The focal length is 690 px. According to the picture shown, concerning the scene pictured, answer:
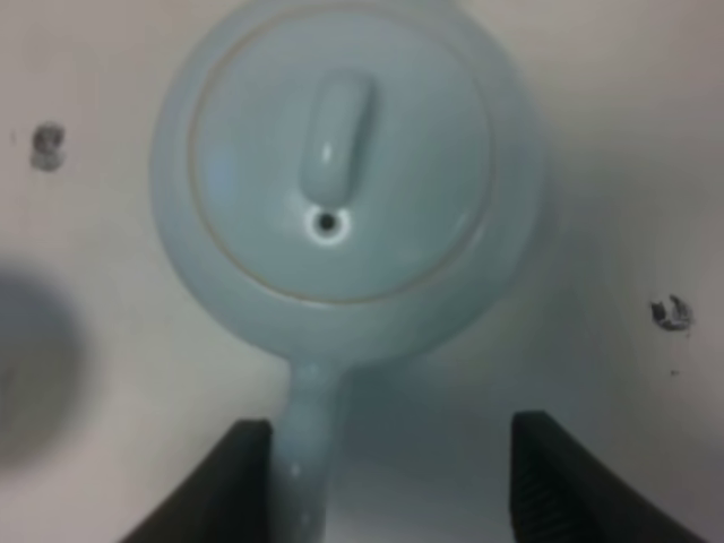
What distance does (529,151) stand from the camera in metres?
0.179

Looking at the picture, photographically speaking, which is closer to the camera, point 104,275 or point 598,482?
point 598,482

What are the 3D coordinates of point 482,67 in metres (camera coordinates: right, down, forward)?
(0.030, -0.053, 0.179)

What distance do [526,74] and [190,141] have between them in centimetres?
8.9

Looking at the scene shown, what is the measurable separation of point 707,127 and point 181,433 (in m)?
0.157

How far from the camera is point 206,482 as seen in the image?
3.89 inches

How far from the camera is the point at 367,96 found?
0.560 ft

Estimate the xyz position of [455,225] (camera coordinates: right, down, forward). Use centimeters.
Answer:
(2.3, -1.2, 17.3)

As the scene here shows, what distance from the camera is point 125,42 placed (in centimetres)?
18.4

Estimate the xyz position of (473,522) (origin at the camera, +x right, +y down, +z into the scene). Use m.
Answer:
(0.028, 0.063, 0.176)

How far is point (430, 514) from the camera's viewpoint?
17.6cm

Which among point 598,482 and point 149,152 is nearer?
point 598,482

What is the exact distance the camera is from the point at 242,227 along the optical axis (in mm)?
172

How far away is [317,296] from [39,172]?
0.081 m

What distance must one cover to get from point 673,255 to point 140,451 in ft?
0.478

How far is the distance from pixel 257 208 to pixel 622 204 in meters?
0.094

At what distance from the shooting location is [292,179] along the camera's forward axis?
6.71 inches

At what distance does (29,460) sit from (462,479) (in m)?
0.111

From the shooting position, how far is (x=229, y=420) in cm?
17.8

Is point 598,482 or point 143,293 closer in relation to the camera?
point 598,482

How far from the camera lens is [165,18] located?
184 mm
